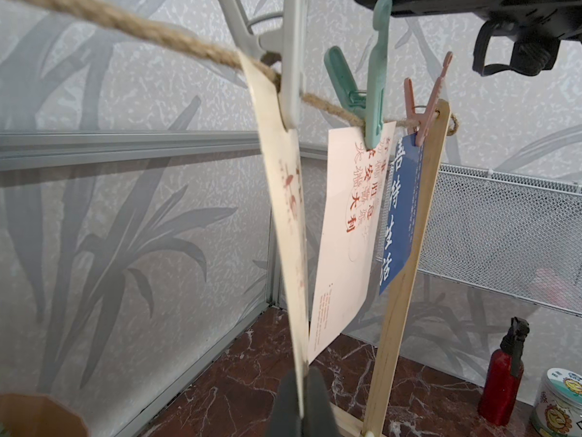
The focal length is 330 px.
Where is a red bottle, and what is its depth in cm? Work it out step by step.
Position in the image: (505, 369)
Edge pixels: (491, 423), (519, 318)
Apparent size = sqrt((519 - 491)^2 + (423 - 318)^2) = 109 px
Actual size: about 18.5 cm
Depth = focal length * actual size / apparent size = 330 * 18.5 / 109 = 56.0 cm
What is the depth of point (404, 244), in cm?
34.6
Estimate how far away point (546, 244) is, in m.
0.591
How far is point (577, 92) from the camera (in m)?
0.559
